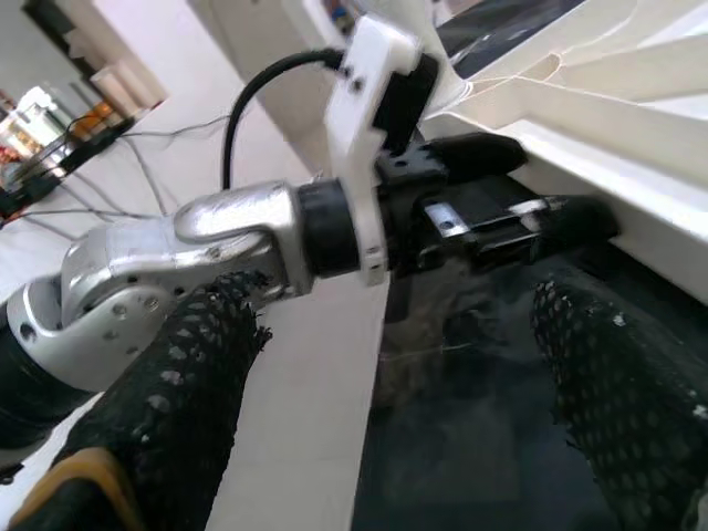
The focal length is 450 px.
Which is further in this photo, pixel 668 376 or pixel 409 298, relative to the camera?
pixel 409 298

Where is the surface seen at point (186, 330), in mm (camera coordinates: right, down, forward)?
(-28, 12, 75)

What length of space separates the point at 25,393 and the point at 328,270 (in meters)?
0.138

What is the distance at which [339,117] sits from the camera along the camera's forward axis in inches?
7.12

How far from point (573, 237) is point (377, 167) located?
0.291 feet

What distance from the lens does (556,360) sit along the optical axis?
87 millimetres

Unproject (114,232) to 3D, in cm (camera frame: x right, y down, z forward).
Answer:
(-10.4, -1.2, 19.3)

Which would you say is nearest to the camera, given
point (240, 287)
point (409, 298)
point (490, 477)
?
point (240, 287)

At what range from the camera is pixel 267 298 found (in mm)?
204

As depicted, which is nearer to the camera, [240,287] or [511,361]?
[240,287]

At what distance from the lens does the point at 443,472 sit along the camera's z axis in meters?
0.166

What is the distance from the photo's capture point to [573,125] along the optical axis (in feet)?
0.854

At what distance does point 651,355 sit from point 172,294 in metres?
0.170

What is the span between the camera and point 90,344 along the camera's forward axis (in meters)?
0.185

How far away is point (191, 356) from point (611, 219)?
18.0 cm

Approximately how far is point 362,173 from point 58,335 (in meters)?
0.140

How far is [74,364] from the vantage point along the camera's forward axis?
0.188 m

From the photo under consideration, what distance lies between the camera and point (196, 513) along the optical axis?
0.068m

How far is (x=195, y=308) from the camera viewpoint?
8.2 centimetres

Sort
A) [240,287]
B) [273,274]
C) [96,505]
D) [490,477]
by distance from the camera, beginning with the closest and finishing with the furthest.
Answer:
[96,505]
[240,287]
[490,477]
[273,274]

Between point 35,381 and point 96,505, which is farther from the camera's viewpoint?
point 35,381

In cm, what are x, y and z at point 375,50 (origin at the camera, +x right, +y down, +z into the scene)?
(0.7, -7.2, 15.2)
